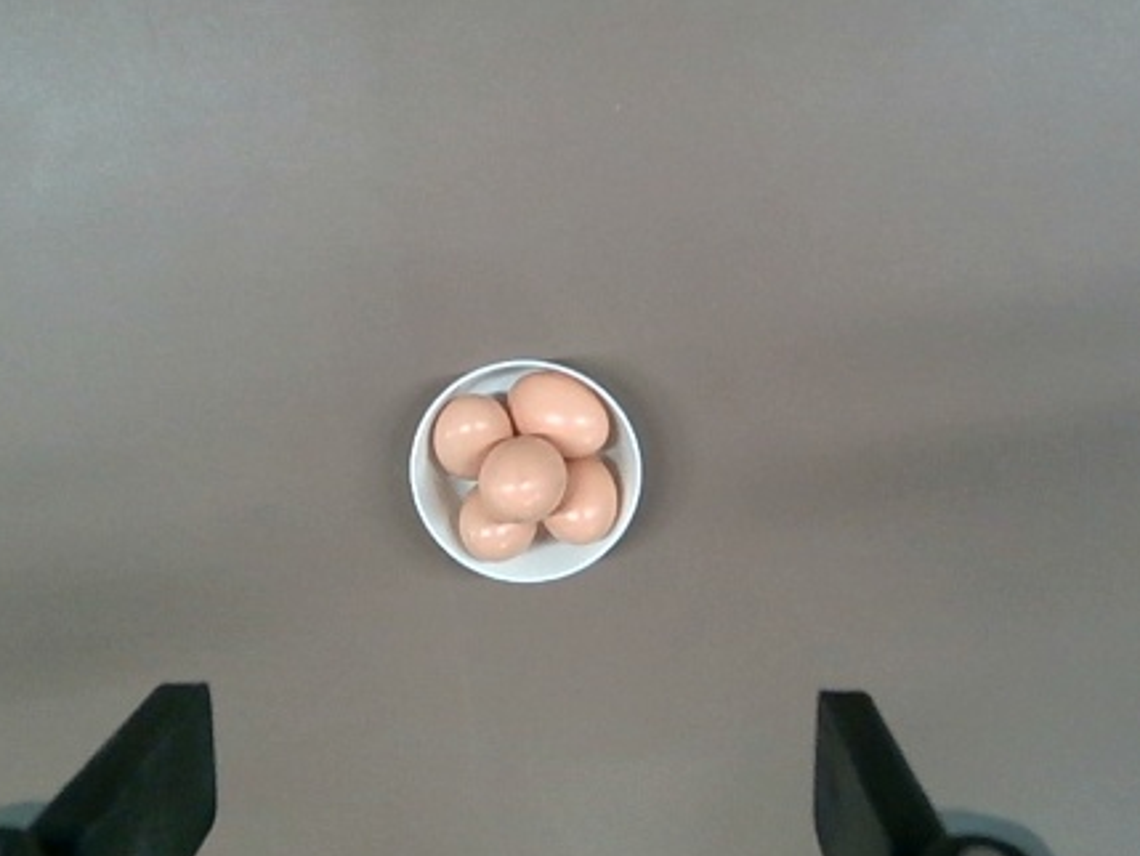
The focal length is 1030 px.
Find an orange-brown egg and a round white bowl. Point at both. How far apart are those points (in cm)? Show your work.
Orange-brown egg: pixel (588, 509), depth: about 51.5 cm
Round white bowl: pixel (439, 493), depth: about 53.9 cm
Gap in the image plane: about 7.8 cm
Depth gap = 53.9 - 51.5 = 2.4 cm
Straight-line distance = sqrt(gap in the image plane^2 + depth gap^2) = sqrt(7.8^2 + 2.4^2) = 8.2 cm
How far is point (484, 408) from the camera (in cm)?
52.0
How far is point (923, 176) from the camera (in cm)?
55.3
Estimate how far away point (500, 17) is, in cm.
53.8
